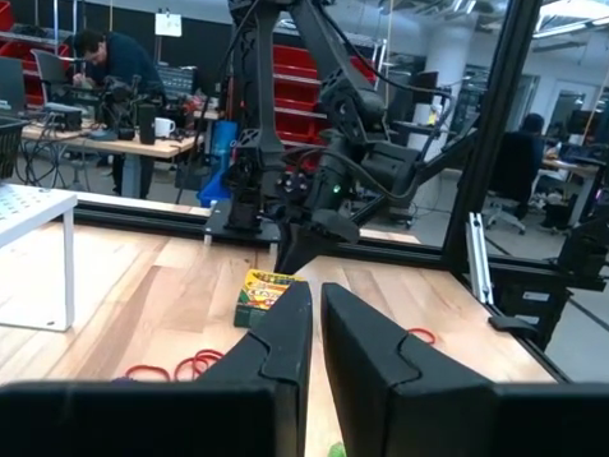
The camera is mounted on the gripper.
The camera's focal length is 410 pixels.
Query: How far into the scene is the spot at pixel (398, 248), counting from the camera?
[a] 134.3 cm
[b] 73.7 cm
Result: [b] 73.7 cm
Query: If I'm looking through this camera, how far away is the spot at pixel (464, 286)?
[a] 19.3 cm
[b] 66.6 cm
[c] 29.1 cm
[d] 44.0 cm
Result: [b] 66.6 cm
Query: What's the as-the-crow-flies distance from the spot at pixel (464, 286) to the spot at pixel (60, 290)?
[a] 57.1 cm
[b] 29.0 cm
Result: [a] 57.1 cm
